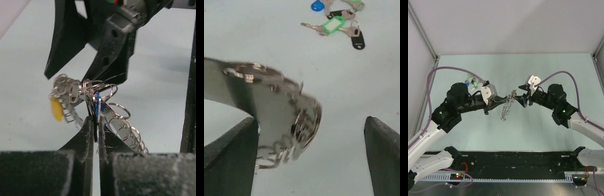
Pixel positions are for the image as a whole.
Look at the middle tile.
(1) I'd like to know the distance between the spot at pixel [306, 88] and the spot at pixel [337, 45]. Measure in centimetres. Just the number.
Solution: 10.6
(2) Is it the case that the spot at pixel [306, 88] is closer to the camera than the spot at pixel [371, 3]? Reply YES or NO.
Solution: YES
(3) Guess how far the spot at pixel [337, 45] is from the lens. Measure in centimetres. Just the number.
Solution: 51.2
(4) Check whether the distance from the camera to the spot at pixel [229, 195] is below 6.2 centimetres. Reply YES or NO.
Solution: NO
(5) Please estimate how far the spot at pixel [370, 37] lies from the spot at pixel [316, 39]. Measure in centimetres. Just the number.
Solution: 9.7
